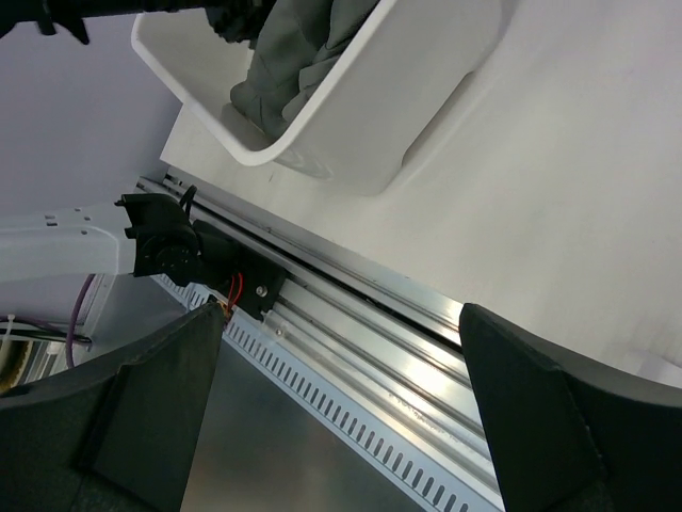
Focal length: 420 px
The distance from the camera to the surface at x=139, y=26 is 48 cm.
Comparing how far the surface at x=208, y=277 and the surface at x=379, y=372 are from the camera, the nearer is the surface at x=379, y=372.
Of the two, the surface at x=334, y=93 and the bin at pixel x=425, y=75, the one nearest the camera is the surface at x=334, y=93.
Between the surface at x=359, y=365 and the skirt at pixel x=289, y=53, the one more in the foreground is the skirt at pixel x=289, y=53.
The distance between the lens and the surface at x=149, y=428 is 9 cm.
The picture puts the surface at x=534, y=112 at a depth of 38 cm.
